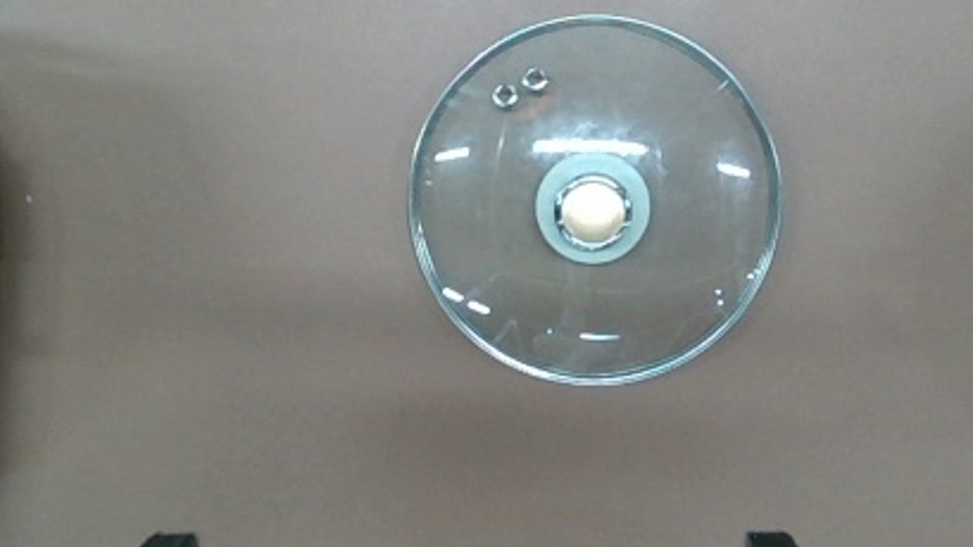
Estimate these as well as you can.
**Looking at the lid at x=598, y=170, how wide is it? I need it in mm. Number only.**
239

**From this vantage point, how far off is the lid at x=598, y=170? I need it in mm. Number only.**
585

